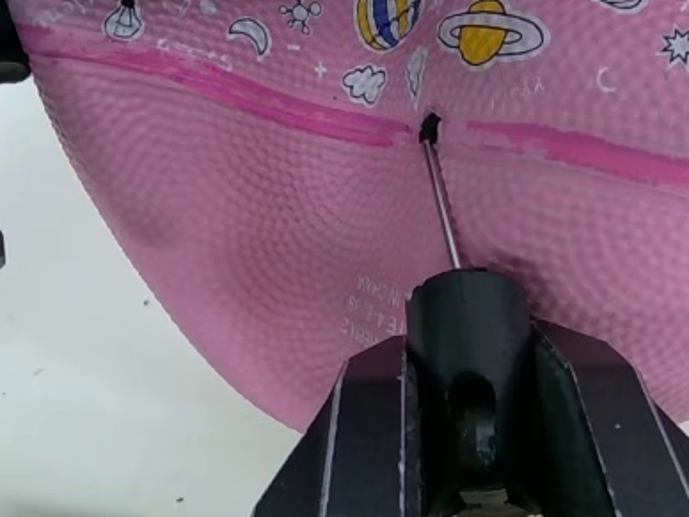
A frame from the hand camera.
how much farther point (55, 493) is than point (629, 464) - 5.7 in
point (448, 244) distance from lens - 4.1 in
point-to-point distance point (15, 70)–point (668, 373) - 4.5 in
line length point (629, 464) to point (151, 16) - 3.9 in
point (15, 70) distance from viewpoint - 4.7 in
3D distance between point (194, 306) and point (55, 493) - 4.5 in
